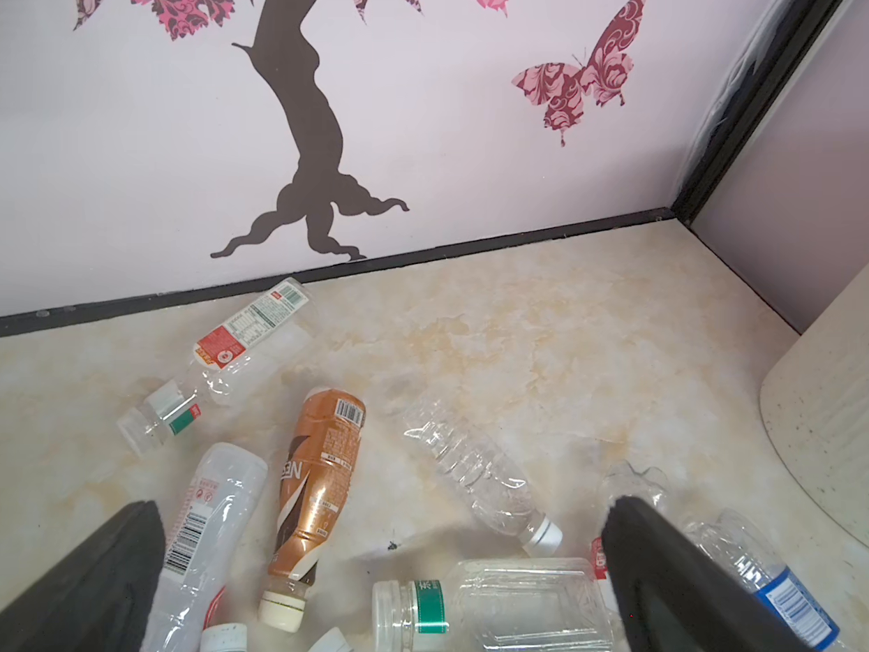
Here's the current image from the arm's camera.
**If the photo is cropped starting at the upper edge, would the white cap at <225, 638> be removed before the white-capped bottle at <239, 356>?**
No.

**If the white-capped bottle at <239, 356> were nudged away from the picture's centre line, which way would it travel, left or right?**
Left.

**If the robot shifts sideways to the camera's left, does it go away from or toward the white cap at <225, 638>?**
Toward.

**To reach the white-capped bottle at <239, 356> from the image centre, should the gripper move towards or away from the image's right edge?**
Away from.

